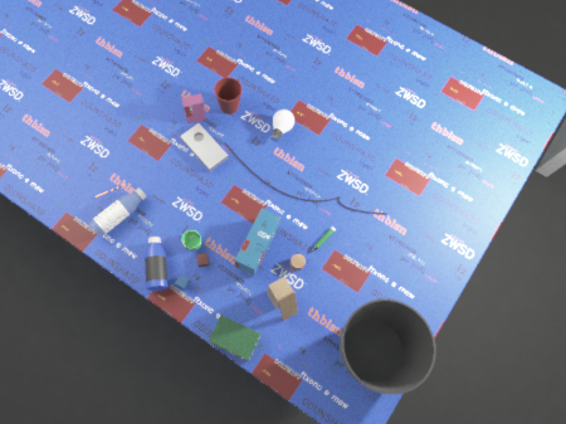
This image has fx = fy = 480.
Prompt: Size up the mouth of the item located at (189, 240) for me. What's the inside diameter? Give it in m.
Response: 0.044m.

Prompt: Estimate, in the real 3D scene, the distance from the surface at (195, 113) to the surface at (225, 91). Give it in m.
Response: 0.109m.

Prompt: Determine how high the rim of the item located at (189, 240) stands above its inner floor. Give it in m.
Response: 0.025m.

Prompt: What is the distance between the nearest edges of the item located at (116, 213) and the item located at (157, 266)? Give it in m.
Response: 0.085m.

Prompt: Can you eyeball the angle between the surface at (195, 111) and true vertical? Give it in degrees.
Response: 1°.

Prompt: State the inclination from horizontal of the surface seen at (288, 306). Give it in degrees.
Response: 73°.

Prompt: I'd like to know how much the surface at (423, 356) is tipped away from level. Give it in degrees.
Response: 82°.

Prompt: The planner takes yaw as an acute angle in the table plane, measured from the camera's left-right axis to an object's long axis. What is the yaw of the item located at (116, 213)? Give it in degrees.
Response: 43°.

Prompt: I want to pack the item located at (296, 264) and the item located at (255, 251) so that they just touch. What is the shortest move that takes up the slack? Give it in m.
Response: 0.064m.

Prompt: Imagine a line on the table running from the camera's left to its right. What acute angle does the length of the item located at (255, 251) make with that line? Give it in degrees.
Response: 65°.

